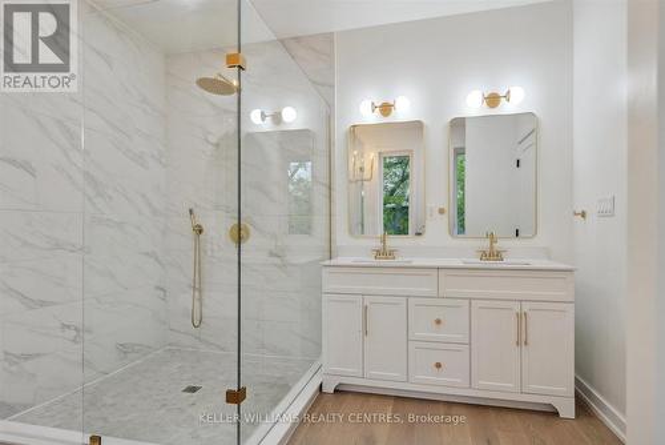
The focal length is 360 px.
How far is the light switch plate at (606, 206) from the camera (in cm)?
200.0
